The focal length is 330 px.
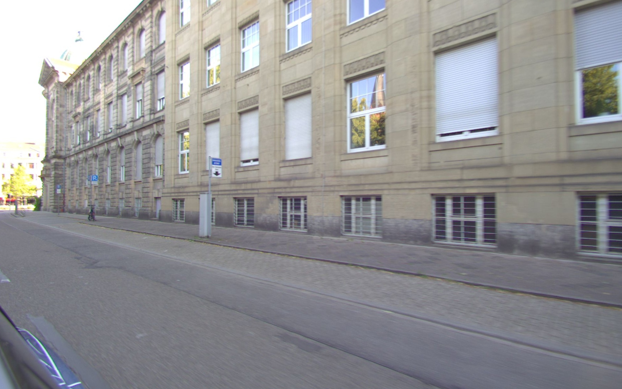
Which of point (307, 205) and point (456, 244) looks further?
point (307, 205)

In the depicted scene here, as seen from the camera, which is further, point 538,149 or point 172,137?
point 172,137

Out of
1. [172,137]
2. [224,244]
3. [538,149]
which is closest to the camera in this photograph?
[538,149]

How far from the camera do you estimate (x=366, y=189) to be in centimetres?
1096

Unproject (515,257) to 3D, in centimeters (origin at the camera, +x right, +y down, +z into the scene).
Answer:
(496, 148, 801)

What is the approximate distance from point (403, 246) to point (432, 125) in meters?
3.61

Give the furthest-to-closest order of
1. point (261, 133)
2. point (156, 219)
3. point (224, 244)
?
point (156, 219) → point (261, 133) → point (224, 244)

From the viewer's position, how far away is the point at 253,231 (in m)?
14.8

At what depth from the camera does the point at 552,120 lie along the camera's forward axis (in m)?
7.71

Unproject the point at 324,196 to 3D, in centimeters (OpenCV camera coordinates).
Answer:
(49, 8, 1211)

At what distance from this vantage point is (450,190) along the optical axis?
910 cm

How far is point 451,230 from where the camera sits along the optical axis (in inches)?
438

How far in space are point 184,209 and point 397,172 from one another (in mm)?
13492

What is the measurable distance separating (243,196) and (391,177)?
764 cm

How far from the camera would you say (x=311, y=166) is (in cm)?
1294

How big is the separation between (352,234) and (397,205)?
8.80 ft

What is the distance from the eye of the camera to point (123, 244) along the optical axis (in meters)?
12.5

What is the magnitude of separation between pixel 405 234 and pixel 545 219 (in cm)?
350

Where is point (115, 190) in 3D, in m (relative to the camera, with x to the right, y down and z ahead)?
(-16.78, -0.36, 27.88)

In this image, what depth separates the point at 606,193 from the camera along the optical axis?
7156mm

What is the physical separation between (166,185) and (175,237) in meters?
8.76

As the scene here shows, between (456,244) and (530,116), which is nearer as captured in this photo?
(530,116)

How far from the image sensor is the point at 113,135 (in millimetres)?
28512
